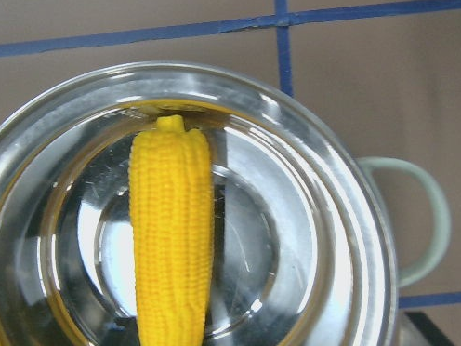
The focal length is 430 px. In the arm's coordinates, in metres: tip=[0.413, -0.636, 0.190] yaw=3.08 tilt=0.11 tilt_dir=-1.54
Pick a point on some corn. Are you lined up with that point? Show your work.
Corn: at (171, 204)
Going straight down, the gripper lands at: (255, 249)
Error right in the image: about -0.050 m
Error up in the image: about 0.038 m
Image right, in the arm's axes = (cos(yaw), sin(yaw)) = (cos(3.08), sin(3.08)) = (-0.998, 0.062)
Image up, in the arm's axes = (-sin(yaw), cos(yaw)) = (-0.062, -0.998)
Move = error right * image right + error up * image up = -0.050 * (-0.998, 0.062) + 0.038 * (-0.062, -0.998) = (0.048, -0.041) m
Goal = tip + move = (0.413, -0.636) + (0.048, -0.041) = (0.461, -0.677) m
Length of the move = sqrt(0.048^2 + (-0.041)^2) = 0.063 m
Lined up (within 0.02 m)? 0.063 >= 0.02, so no
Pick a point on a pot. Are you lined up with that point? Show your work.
Pot: at (34, 253)
Going straight down, the gripper lands at: (255, 249)
Error right in the image: about -0.146 m
Error up in the image: about 0.006 m
Image right, in the arm's axes = (cos(yaw), sin(yaw)) = (cos(3.08), sin(3.08)) = (-0.998, 0.062)
Image up, in the arm's axes = (-sin(yaw), cos(yaw)) = (-0.062, -0.998)
Move = error right * image right + error up * image up = -0.146 * (-0.998, 0.062) + 0.006 * (-0.062, -0.998) = (0.145, -0.015) m
Goal = tip + move = (0.413, -0.636) + (0.145, -0.015) = (0.558, -0.651) m
Length of the move = sqrt(0.145^2 + (-0.015)^2) = 0.146 m
Lined up (within 0.02 m)? 0.146 >= 0.02, so no
